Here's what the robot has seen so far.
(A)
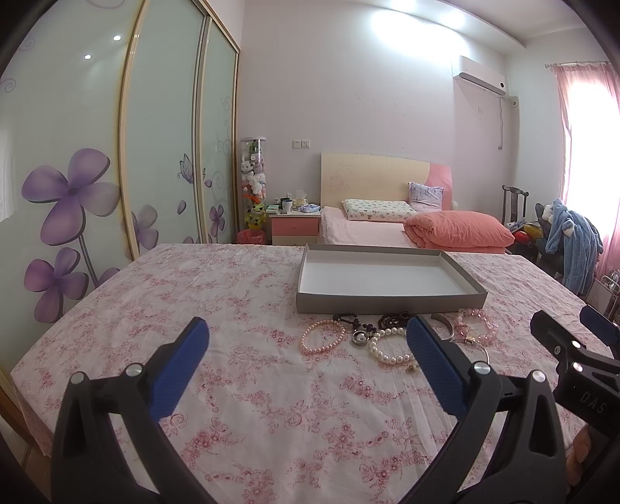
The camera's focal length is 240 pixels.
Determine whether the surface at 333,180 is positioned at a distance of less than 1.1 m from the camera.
no
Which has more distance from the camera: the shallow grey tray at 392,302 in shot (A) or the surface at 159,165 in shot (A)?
The surface at 159,165 in shot (A) is the farther one.
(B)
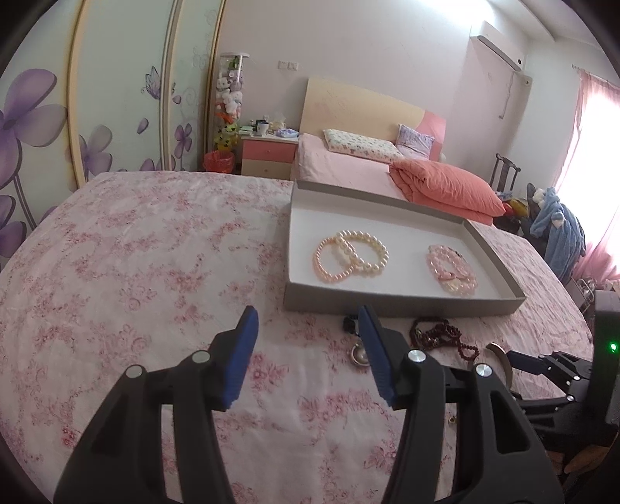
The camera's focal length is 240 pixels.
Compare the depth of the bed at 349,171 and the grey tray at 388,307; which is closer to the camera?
the grey tray
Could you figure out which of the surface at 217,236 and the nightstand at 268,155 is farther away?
The nightstand at 268,155 is more distant.
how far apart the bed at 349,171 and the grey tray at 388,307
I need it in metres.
They're about 1.37 m apart.
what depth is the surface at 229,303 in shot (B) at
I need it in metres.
Its depth is about 0.19 m.
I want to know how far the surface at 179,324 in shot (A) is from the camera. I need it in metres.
It's about 0.30 m away.
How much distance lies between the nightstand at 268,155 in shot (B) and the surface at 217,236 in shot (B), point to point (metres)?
Around 1.78 m, point to point.
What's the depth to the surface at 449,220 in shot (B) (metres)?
Around 0.38 m.
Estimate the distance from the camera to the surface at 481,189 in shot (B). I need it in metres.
The camera is 1.15 m from the surface at 481,189 in shot (B).
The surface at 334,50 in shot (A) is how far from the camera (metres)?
It's 1.84 m away.
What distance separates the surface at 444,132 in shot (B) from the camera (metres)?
I'd estimate 2.01 m.
